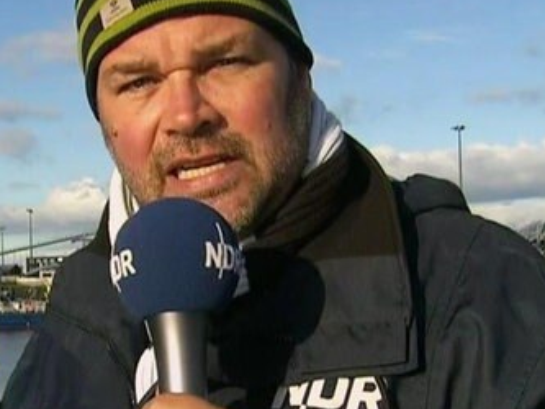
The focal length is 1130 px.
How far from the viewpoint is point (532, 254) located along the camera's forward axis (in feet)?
5.73

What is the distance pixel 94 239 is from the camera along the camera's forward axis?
7.03 feet

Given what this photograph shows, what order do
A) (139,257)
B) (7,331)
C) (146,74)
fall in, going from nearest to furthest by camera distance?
(139,257) < (146,74) < (7,331)

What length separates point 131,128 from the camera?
1.87 meters

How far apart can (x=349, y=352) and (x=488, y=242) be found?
0.28m

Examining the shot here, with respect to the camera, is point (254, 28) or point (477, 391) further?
point (254, 28)

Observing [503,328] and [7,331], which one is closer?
[503,328]

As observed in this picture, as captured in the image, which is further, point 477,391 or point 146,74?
point 146,74

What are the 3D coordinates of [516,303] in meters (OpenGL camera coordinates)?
(0.33, -0.14, -1.63)

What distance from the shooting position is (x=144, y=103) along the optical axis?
187cm

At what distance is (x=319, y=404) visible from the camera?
1.58 metres

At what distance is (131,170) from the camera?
1898 millimetres

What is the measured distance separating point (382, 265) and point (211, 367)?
11.2 inches

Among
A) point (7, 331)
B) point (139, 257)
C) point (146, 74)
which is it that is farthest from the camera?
point (7, 331)

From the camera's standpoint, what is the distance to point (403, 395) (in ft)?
5.23

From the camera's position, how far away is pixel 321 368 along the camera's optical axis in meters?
1.60

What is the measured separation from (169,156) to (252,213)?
0.17 meters

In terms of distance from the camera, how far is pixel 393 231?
1711 mm

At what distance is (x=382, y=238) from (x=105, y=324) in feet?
1.61

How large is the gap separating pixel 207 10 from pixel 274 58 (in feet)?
0.46

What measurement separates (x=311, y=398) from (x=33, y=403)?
0.60 meters

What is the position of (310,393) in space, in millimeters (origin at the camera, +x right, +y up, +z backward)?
(52, -264, -1594)

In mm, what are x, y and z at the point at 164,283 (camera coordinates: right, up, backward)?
(-146, -107, -1528)
